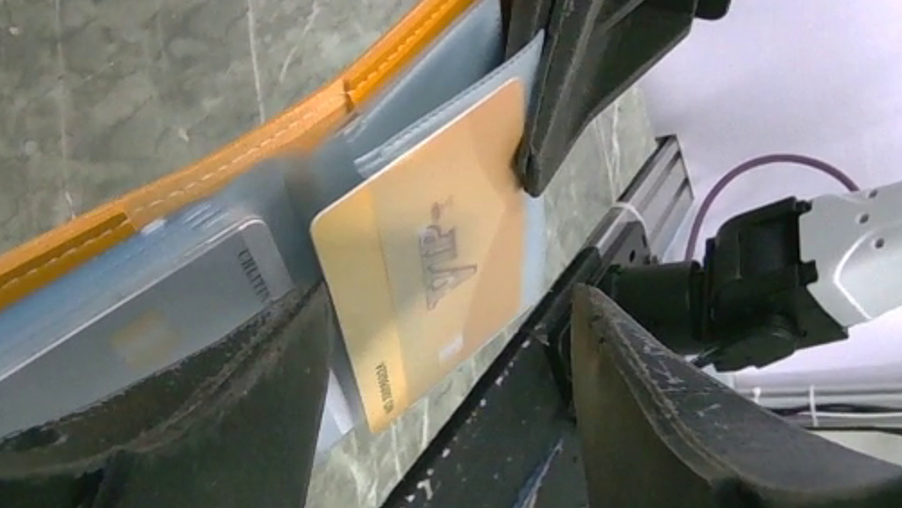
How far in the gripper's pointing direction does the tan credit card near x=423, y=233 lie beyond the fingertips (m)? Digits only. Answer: 0.017
